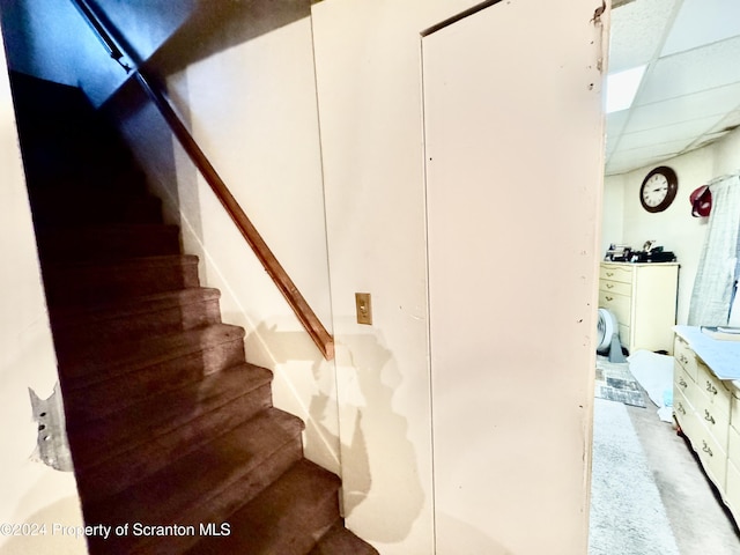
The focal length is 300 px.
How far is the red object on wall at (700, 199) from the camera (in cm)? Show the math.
Endpoints: (702, 185), (702, 218)
True span: about 33.4 cm
Span in pixels = 218 - 185 = 33 px
Depth = focal length * true span / span in pixels = 300 * 33.4 / 33 = 303.6 cm
